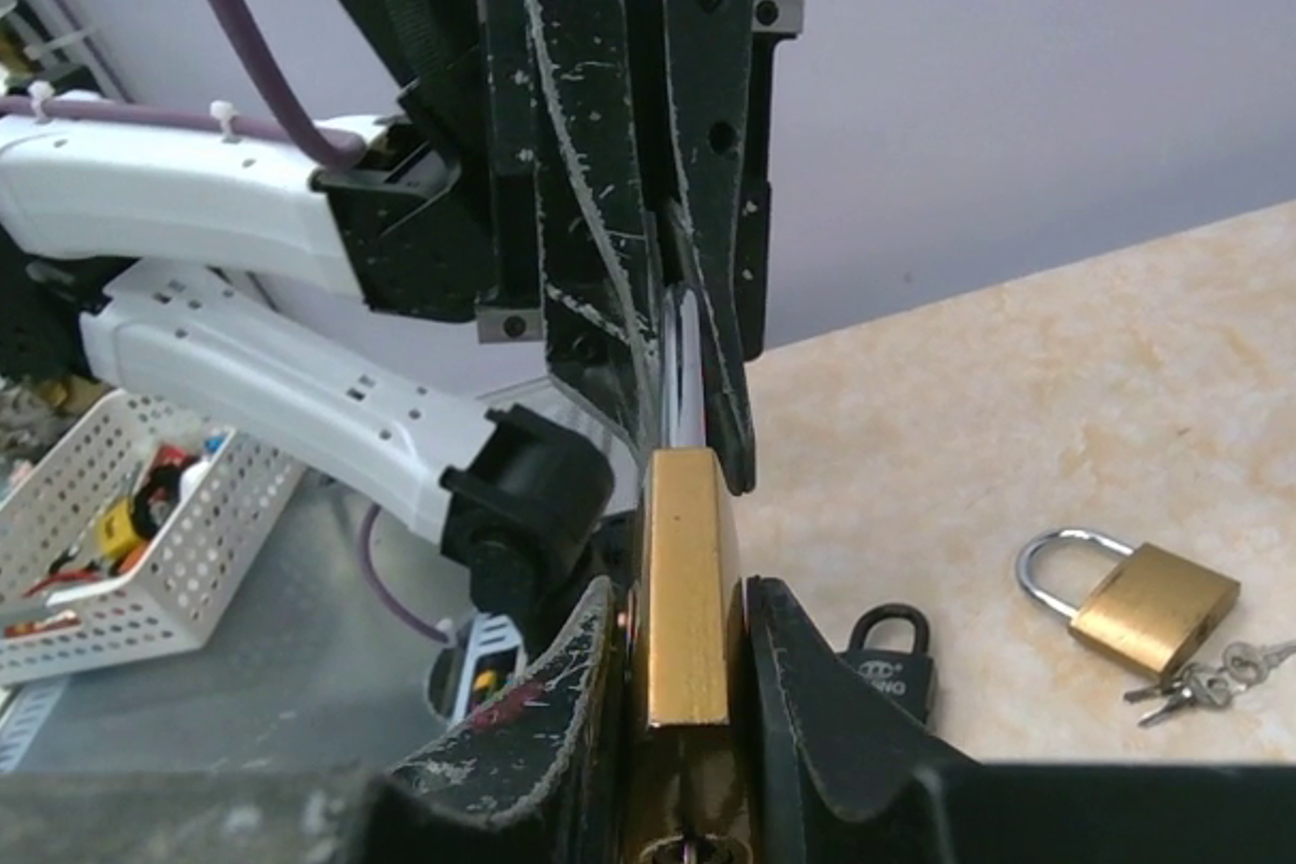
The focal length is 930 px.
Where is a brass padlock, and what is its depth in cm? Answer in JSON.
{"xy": [1155, 606], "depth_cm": 43.8}
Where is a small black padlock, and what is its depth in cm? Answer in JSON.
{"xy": [909, 670], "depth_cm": 44.7}
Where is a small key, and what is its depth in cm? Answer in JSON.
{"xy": [1250, 659], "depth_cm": 41.9}
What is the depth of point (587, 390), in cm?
23.8
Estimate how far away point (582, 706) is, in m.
0.091
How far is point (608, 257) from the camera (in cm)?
20.0
